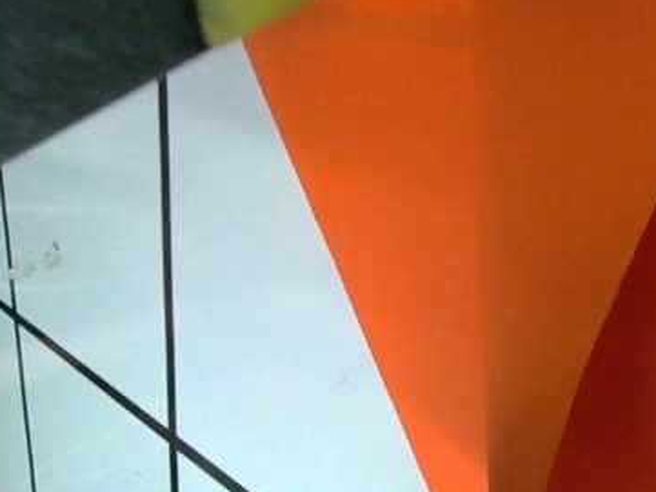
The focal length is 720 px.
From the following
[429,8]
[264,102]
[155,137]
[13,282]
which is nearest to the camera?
[429,8]

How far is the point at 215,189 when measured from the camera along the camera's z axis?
0.15m

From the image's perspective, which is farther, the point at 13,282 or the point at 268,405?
the point at 13,282

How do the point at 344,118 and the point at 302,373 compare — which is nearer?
the point at 344,118

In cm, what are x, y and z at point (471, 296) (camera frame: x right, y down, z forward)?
(2.0, 0.7, 9.7)

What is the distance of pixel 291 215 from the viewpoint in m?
0.13

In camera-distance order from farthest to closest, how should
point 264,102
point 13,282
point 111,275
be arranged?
point 13,282 → point 111,275 → point 264,102

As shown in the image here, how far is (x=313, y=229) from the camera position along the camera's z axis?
0.13 meters

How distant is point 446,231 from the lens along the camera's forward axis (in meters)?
0.10

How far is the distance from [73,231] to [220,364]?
0.07 meters

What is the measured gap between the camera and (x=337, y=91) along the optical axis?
0.11m

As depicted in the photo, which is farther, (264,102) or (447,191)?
(264,102)

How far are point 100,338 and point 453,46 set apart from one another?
14.5 cm

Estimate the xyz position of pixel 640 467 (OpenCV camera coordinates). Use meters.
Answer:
(0.038, 0.027, 0.082)

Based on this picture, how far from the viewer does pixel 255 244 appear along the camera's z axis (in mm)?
141

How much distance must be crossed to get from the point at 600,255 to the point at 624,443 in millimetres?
24

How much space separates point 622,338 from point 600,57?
1.28 inches

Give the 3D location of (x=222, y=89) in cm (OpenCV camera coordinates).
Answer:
(-2.0, -2.9, 14.1)

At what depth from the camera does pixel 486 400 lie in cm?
9.7

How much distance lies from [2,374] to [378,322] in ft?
0.69

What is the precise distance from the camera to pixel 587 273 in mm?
82

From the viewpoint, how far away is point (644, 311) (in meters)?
0.08

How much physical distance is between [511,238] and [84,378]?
0.536 ft
